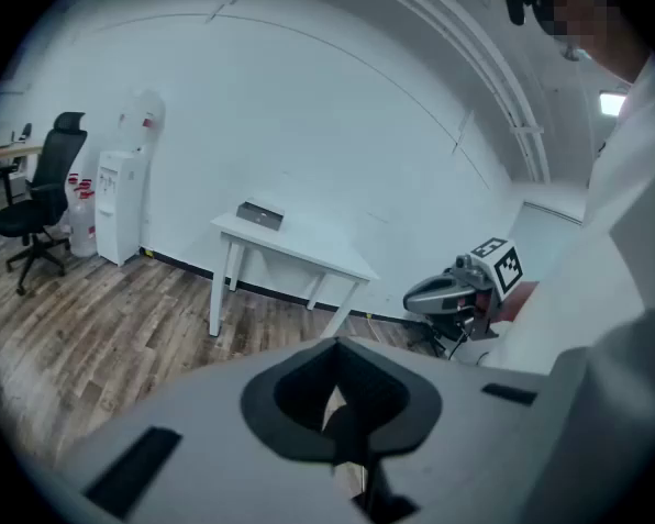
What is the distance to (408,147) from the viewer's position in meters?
1.019

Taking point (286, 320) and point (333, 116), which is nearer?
point (333, 116)

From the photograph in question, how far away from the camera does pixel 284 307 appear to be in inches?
53.11

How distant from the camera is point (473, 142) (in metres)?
1.029

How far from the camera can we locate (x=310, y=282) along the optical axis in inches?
54.75

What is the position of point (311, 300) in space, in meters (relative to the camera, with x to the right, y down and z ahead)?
(-0.140, 0.337, 1.428)

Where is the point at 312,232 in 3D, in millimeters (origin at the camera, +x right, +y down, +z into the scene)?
(-93, -186, 1023)

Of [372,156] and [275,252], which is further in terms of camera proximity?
[372,156]

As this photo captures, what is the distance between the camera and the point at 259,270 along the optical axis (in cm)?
125.1

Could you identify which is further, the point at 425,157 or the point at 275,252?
the point at 425,157

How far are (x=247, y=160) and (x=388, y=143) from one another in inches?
37.73

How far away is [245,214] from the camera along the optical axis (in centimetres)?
68.8

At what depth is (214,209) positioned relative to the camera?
951 mm

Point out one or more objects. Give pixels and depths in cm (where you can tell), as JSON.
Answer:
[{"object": "point", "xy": [335, 348]}, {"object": "box", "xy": [259, 214], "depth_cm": 70.2}, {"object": "water dispenser", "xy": [120, 203]}]

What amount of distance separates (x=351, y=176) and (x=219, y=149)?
2.848 ft

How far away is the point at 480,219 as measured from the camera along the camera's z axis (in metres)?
1.418

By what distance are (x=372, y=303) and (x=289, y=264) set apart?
0.909 meters

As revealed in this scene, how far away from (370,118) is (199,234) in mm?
1431
